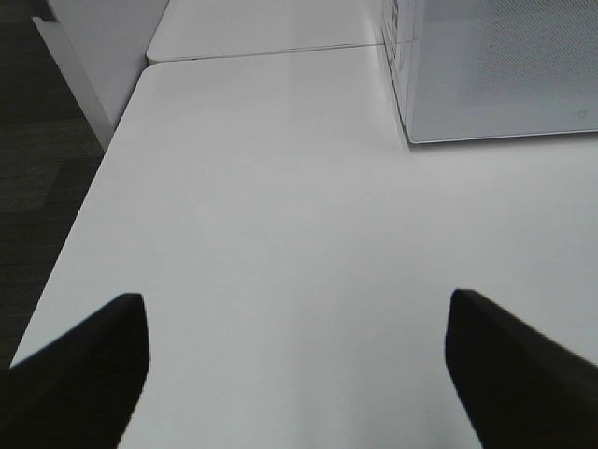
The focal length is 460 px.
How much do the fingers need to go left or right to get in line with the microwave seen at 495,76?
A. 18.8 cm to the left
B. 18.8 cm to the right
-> B.
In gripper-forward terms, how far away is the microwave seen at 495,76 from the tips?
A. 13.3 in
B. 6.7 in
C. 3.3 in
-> A.
